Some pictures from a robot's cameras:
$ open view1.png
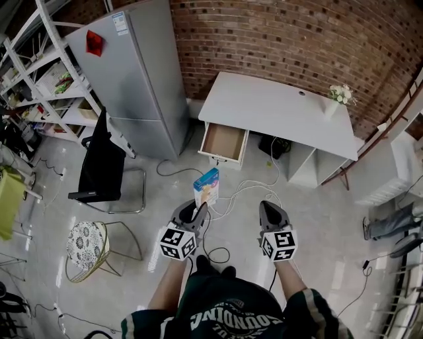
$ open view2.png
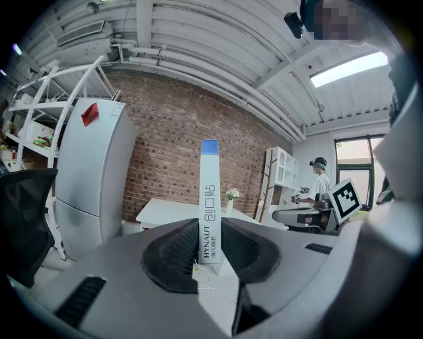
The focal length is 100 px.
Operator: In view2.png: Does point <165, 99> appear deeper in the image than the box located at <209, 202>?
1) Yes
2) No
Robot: 1
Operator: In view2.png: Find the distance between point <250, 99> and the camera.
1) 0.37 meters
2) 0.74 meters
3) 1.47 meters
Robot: 3
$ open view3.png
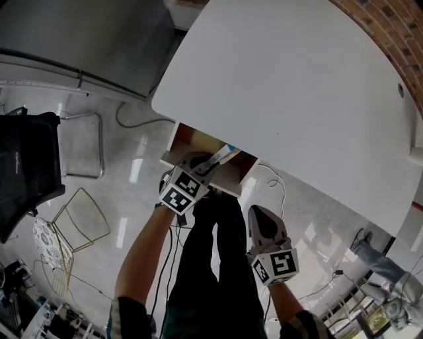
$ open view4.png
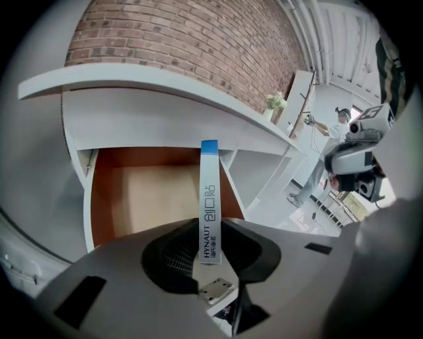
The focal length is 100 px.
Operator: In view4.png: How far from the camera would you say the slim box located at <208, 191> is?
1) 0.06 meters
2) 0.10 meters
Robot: 2
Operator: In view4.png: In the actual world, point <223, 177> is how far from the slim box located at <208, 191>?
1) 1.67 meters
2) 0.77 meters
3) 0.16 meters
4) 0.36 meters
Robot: 3
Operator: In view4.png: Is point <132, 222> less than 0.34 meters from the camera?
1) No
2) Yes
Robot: 2
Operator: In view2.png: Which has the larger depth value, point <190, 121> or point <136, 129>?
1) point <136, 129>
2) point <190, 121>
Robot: 2
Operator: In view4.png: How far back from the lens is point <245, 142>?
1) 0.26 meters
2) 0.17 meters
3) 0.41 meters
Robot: 1
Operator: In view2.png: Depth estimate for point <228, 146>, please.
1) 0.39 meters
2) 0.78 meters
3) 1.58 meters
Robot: 3
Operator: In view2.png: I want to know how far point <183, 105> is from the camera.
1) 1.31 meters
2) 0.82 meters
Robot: 1
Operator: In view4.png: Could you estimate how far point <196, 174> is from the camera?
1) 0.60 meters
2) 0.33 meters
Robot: 2
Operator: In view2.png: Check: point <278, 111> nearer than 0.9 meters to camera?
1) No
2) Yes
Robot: 1
